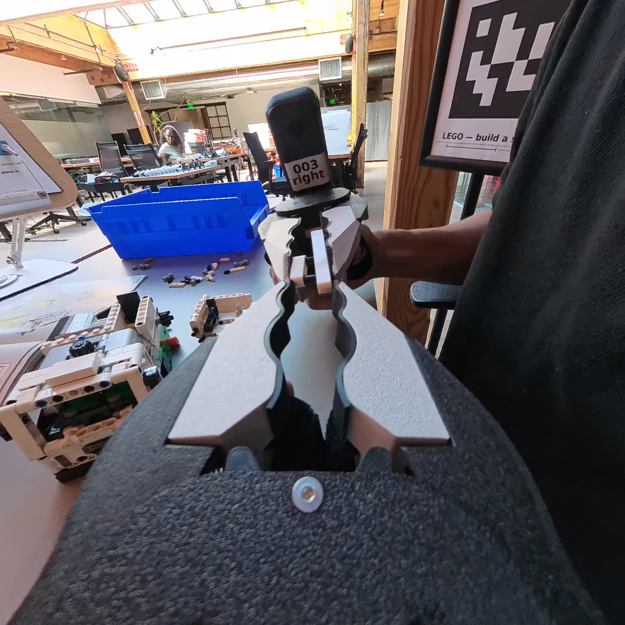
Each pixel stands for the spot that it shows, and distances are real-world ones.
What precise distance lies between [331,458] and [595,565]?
0.496ft

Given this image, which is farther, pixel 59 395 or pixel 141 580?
pixel 59 395

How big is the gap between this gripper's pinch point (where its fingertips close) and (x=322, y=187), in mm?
162

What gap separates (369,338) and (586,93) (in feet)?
0.723

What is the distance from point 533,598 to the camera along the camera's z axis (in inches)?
1.52

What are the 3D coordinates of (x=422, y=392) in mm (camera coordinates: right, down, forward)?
(32, 23, 75)

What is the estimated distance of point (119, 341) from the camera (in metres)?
0.195

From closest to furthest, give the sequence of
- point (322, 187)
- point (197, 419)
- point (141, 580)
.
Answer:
1. point (141, 580)
2. point (197, 419)
3. point (322, 187)

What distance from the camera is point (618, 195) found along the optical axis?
0.470ft

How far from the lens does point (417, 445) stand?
0.205 ft

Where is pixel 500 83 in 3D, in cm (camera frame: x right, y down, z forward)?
(32.5, -39.6, 45.3)

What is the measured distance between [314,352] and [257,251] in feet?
1.050

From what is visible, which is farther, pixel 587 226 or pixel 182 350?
pixel 182 350

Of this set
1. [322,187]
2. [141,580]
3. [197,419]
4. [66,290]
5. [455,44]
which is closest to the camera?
[141,580]

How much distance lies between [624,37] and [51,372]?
1.263ft

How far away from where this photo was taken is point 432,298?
1.373 ft

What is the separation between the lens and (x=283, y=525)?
0.046m

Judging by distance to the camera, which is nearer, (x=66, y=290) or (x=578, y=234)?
(x=578, y=234)

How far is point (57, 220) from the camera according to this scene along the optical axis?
13.014ft

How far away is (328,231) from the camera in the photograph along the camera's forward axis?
0.179 m

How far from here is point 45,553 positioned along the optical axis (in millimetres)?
145

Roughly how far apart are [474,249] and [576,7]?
0.633ft

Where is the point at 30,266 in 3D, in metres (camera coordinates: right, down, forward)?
(-0.557, -0.090, 0.517)

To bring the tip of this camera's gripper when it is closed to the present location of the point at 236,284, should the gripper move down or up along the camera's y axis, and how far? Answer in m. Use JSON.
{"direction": "up", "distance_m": 0.028}

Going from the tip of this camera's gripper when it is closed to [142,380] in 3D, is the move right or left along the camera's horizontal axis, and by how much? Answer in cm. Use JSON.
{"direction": "left", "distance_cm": 11.3}

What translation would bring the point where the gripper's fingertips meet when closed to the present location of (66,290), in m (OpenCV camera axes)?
(-0.394, -0.021, 0.268)

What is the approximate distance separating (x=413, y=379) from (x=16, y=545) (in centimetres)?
23.8
